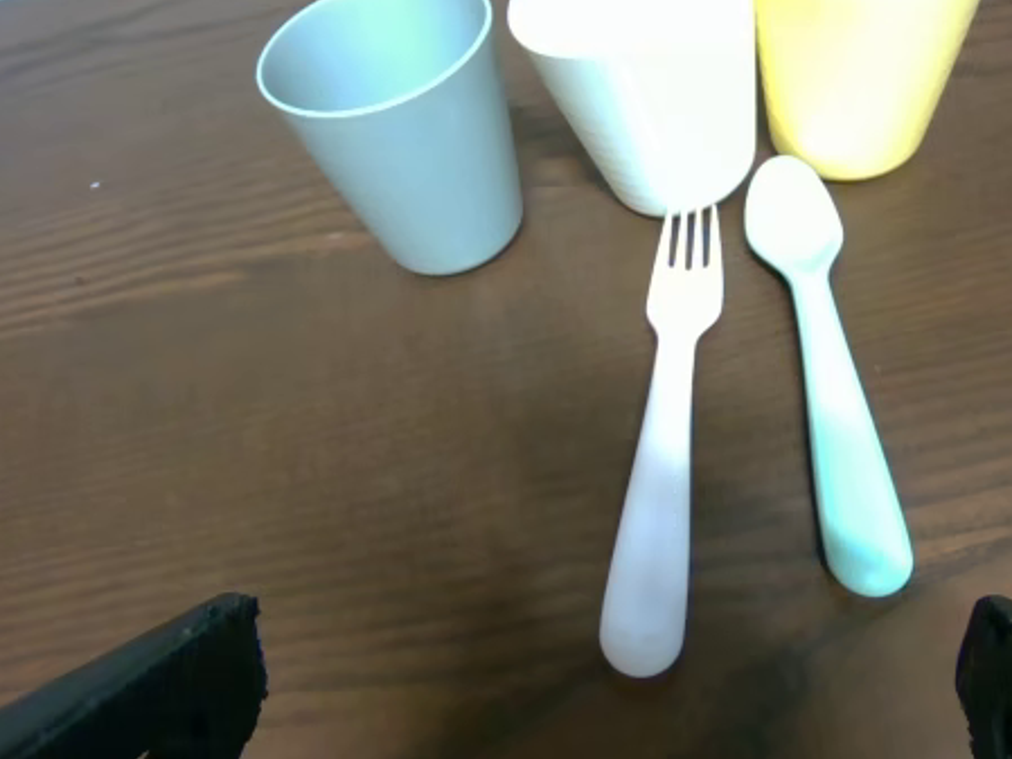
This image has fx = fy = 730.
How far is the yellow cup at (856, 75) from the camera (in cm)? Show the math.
True span ≈ 6.0 cm
Edges: (762, 75), (947, 75)
Apparent span = 947 − 762 = 185 px
Distance from the camera = focal length × true span / apparent span = 730 × 6.0 / 185 = 23.7 cm
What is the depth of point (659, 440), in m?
0.22
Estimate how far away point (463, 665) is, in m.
0.20
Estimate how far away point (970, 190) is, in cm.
26.6
